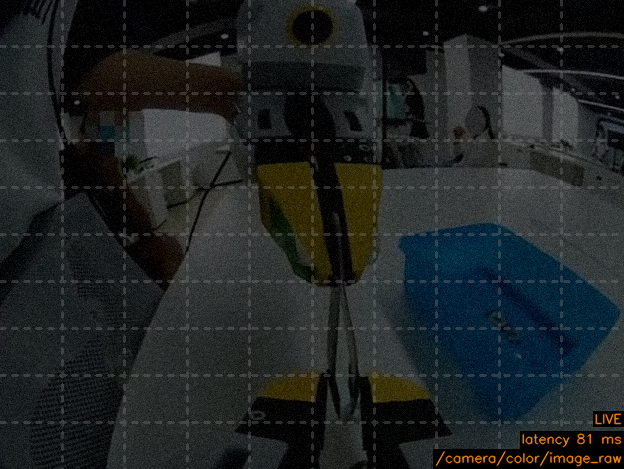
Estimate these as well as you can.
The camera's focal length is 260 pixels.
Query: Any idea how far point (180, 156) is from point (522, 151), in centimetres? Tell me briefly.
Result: A string stretched from point (180, 156) to point (522, 151) would measure 506.1 centimeters.
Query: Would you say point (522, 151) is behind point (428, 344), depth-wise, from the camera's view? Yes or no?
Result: yes
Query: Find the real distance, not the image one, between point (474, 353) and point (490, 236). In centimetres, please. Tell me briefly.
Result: Straight-line distance, point (474, 353) to point (490, 236): 15.0 centimeters.
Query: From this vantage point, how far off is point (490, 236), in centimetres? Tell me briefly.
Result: The camera sees point (490, 236) at a depth of 22.2 centimeters.
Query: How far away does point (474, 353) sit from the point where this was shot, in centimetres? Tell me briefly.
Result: In this image, the depth of point (474, 353) is roughly 12.2 centimeters.
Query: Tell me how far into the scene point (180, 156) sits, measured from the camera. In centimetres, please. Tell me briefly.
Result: The estimated depth of point (180, 156) from the camera is 402.3 centimeters.
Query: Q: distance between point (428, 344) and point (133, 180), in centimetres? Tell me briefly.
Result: The 3D distance between point (428, 344) and point (133, 180) comes to 336.8 centimeters.
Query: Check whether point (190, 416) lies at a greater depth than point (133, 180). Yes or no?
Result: no
